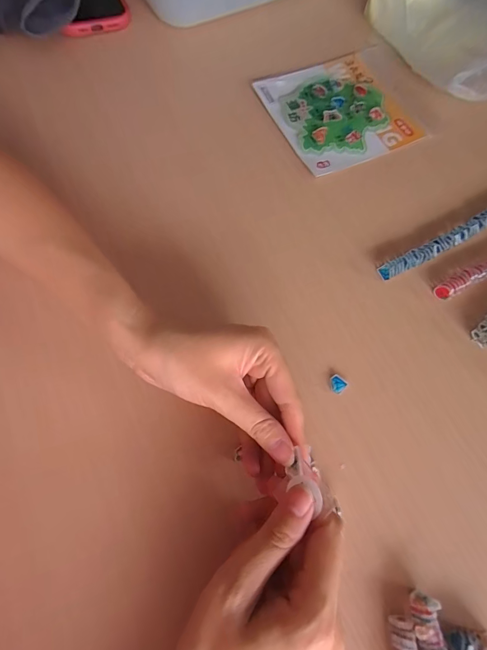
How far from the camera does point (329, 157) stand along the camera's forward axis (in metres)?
0.334

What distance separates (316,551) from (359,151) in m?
0.336

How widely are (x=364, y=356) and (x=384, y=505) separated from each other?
0.347 feet

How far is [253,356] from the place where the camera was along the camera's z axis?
0.688 feet

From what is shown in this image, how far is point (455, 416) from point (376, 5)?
45.1cm

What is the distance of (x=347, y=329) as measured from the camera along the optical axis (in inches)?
10.99

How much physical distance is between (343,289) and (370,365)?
0.066 metres

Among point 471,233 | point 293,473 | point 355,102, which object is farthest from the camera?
point 355,102

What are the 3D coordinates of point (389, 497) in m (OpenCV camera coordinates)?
(0.102, 0.121, 0.241)

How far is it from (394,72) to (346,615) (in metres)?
0.488

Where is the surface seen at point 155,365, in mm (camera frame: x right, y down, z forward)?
(-51, 23, 199)

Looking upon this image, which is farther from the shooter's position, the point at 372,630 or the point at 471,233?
the point at 471,233

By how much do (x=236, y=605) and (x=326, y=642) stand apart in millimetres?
43

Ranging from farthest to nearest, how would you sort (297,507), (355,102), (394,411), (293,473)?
1. (355,102)
2. (394,411)
3. (293,473)
4. (297,507)

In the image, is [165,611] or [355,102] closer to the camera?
[165,611]

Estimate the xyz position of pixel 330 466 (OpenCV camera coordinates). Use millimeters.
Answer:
(61, 100, 243)

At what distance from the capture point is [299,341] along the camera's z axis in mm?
268

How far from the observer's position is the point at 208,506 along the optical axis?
23.4 centimetres

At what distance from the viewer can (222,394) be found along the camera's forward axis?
0.202 metres

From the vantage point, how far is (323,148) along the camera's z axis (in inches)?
13.21

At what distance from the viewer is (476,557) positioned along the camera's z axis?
234mm

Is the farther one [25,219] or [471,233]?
[471,233]

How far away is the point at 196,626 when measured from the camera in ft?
0.544
